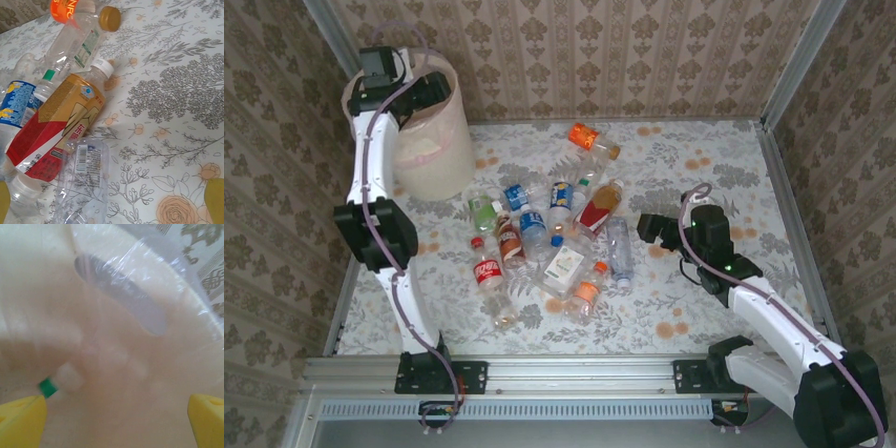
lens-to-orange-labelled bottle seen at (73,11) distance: 0.36 meters
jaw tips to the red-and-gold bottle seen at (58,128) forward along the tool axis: 0.14 meters
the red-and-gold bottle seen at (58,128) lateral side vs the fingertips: Left
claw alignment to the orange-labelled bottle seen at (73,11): 0.06 meters left / 0.09 meters up
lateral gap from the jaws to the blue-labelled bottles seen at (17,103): 0.13 meters left
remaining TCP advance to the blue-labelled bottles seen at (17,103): 0.21 meters
